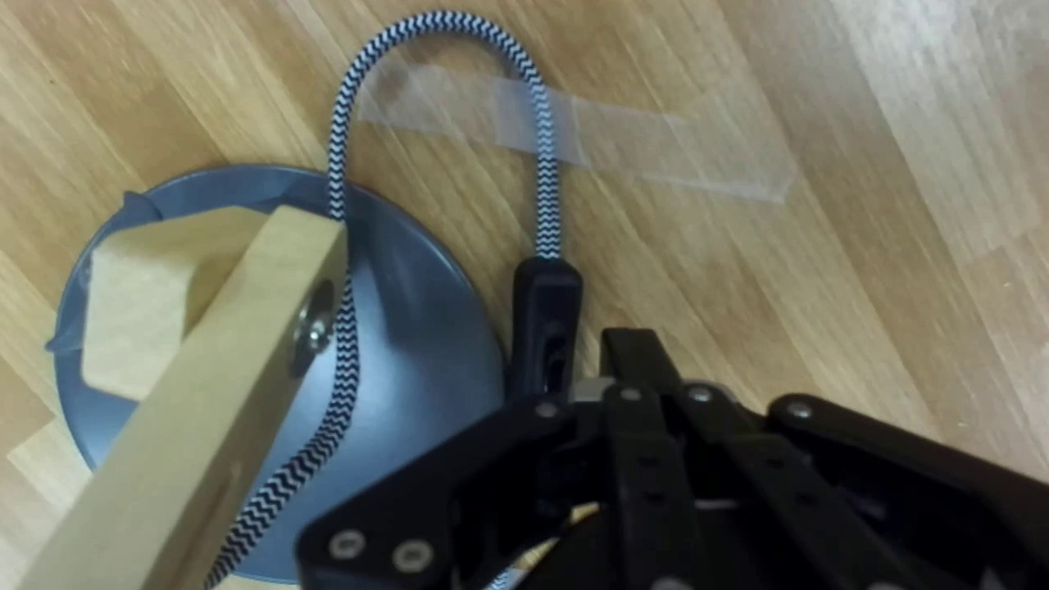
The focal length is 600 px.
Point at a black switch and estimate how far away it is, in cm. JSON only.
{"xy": [546, 315], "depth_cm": 17.4}
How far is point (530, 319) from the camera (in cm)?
17.5
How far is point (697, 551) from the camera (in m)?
0.075
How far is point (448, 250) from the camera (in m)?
0.185
